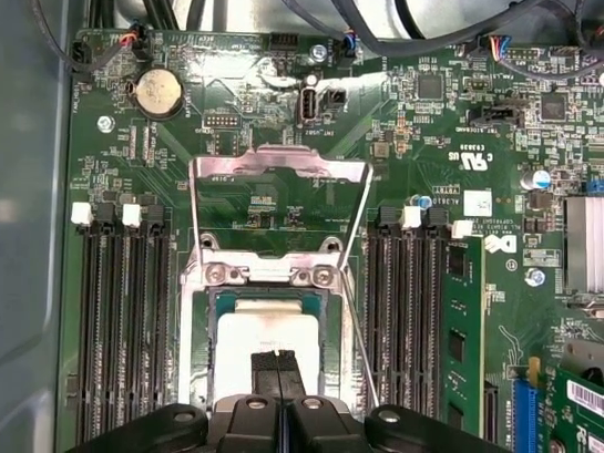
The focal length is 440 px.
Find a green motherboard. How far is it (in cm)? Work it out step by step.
Location: (474, 151)
Edges: (66, 240), (565, 241)
Span in the image = sqrt((565 - 66)**2 + (241 - 240)**2) = 499 px
Physical span ~ 22.4 cm
Distance from the camera = focal length * physical span / span in the image = 440 * 22.4 / 499 = 19.8 cm
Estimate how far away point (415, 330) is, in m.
0.190
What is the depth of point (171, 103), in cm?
19.1
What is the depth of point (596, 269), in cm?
18.9
